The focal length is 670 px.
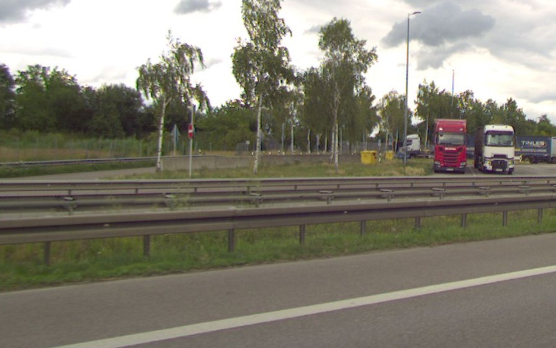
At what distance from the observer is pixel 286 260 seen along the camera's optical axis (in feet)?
32.0

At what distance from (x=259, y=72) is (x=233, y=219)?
29950 mm

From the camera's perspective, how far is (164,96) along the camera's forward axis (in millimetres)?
35960

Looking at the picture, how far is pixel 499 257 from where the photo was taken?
9.79 metres

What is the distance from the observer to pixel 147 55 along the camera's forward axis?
113 ft

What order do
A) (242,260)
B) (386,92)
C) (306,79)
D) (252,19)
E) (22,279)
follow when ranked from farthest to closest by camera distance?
(386,92) → (306,79) → (252,19) → (242,260) → (22,279)

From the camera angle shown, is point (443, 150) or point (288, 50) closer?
point (288, 50)

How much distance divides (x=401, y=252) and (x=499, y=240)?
2455mm

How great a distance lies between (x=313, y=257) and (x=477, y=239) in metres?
3.62

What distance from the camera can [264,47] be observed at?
3824 cm

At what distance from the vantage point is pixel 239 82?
3814 centimetres

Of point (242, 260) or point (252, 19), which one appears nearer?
point (242, 260)

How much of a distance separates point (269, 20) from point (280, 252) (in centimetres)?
2914

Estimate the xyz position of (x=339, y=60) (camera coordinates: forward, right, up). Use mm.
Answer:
(41902, 3940, 6882)

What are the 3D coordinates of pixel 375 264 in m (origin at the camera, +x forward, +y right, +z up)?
(9.30, 1.38, -1.22)

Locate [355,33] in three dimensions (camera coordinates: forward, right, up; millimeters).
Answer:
(41494, 4942, 8445)

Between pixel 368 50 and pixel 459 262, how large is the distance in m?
32.6

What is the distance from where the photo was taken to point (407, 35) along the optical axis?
2046 inches

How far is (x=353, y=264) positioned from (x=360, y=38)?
3353 cm

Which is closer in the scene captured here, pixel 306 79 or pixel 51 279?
pixel 51 279

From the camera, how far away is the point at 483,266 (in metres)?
9.05

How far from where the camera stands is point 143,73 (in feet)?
112

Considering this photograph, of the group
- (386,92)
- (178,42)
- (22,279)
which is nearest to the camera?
(22,279)
